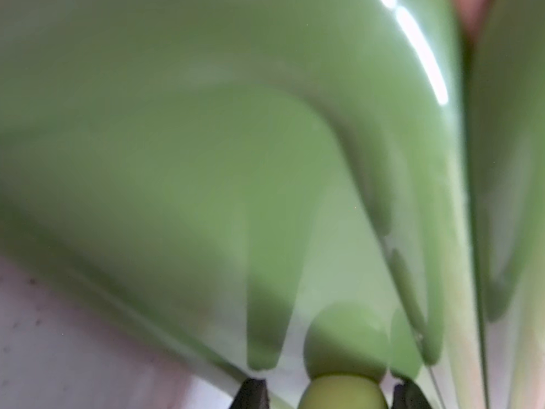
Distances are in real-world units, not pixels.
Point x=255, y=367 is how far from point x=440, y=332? About 5.0 cm.
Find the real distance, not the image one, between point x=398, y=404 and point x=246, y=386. About 3.7 cm.
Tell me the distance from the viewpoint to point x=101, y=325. About 8.6 cm.
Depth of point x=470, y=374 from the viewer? About 8.1 cm.
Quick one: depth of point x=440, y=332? About 7.0 cm.
